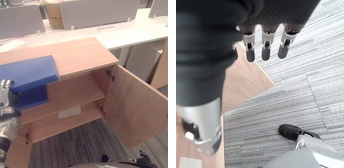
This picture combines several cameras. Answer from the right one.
Point 288,112 lies at roughly 683 mm from the camera.
Point 185,84 lies at roughly 58 mm from the camera.
In this image, the depth of point 315,127 is roughly 614 mm.
Weighing point 214,57 against point 239,156 for camera distance, the nearer is point 214,57.
Seen from the camera, point 271,119 lies at a depth of 697 mm.
The distance of point 288,112 from point 239,156 is about 407 mm.
The straight-line distance between point 214,57 and point 315,127 is 680 mm.
